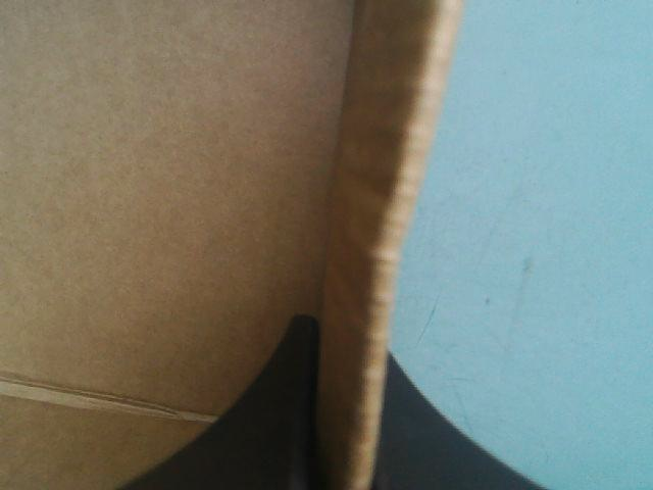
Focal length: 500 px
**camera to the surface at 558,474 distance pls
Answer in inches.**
Its depth is about 12.6 in.

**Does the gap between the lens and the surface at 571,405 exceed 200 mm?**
yes

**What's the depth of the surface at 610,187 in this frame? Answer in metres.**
I'd say 0.365 m.

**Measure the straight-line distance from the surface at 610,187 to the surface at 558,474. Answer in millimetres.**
The distance is about 198 mm.

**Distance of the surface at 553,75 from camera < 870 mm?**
yes

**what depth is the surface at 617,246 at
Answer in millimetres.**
Maybe 356 mm.

